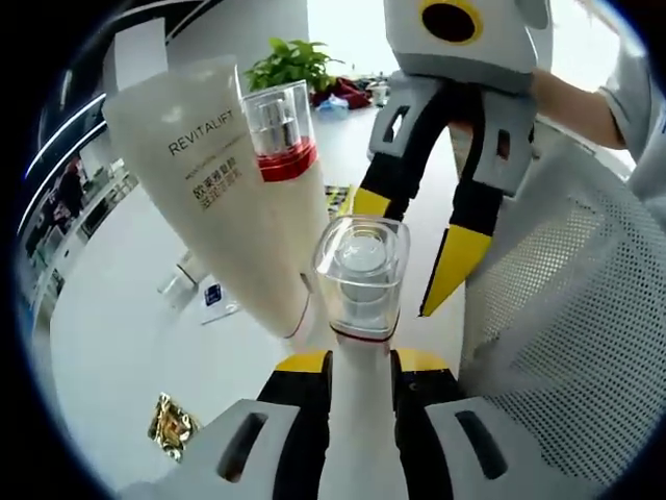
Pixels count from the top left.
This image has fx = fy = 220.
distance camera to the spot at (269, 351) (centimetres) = 16.2
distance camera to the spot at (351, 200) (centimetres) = 28.7
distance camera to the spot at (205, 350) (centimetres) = 15.9
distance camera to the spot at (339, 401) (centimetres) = 13.5
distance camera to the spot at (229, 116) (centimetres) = 6.1
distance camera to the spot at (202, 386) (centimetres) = 13.5
